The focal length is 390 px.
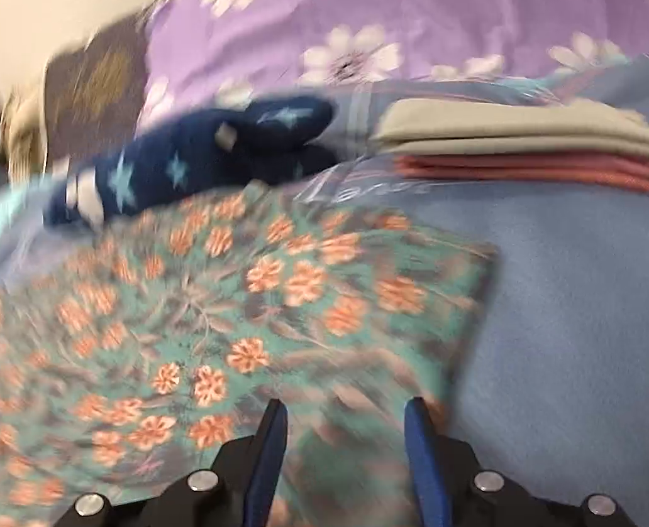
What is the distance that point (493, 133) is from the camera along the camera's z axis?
218 mm

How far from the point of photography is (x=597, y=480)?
8.2cm

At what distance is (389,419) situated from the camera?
4.47 inches

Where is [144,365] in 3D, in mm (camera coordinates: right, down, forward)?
(-96, 51, 182)

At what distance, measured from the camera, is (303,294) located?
0.182 meters

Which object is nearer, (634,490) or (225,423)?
(634,490)

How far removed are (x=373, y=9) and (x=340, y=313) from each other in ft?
2.987

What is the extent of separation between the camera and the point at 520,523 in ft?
0.179

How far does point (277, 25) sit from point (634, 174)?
3.017ft

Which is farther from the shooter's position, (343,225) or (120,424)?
(343,225)

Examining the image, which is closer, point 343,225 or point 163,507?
point 163,507

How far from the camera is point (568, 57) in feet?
2.240

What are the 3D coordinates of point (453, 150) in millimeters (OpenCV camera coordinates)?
(79, -73, 227)

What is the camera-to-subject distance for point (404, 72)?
791mm

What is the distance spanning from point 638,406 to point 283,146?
13.58 inches

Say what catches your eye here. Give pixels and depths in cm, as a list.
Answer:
- floral garment (193, 346): 18.5 cm

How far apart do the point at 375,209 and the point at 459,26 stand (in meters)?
0.806

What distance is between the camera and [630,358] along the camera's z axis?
10.6 cm
